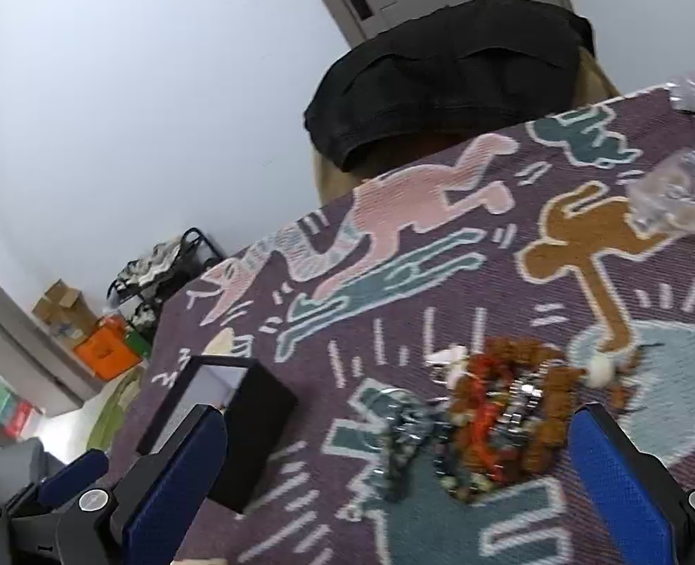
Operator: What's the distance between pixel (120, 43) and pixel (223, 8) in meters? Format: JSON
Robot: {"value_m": 0.49}
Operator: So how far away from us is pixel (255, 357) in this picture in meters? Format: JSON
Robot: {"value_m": 0.45}
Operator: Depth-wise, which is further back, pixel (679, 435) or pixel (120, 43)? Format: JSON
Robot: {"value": "pixel (120, 43)"}
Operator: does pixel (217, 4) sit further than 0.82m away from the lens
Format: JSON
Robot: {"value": true}
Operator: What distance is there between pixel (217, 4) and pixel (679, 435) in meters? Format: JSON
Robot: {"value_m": 1.81}
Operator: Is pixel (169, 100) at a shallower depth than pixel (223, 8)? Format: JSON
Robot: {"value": false}
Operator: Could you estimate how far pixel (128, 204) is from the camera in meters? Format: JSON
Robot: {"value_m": 1.91}
